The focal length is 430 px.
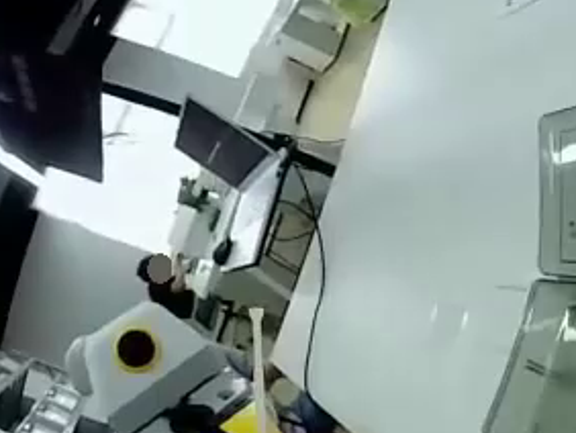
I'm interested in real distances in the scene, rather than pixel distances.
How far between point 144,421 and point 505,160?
1.364 feet

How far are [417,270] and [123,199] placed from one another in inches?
154.77

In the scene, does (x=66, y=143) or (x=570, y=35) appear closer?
(x=570, y=35)

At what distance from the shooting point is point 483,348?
13.56 inches

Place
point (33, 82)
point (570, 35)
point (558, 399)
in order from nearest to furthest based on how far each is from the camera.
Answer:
point (558, 399), point (570, 35), point (33, 82)

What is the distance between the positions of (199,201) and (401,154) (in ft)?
7.776

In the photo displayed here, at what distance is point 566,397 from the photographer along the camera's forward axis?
23.9 centimetres

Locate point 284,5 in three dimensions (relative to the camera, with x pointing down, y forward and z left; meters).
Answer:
(-2.489, 4.611, -0.011)

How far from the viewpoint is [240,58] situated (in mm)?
4673

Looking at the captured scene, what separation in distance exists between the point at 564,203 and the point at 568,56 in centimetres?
21.2

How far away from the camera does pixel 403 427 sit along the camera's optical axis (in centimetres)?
39.1

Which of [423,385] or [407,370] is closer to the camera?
[423,385]

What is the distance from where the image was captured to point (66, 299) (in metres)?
3.815

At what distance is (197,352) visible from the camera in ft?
0.801

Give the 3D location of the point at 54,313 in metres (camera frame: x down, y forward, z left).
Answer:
(0.909, 3.774, 2.339)

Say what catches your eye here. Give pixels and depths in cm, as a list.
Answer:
- white table (483,101): 49.3 cm

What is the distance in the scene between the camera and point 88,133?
3.090 ft

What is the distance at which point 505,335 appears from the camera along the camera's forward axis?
0.326 m
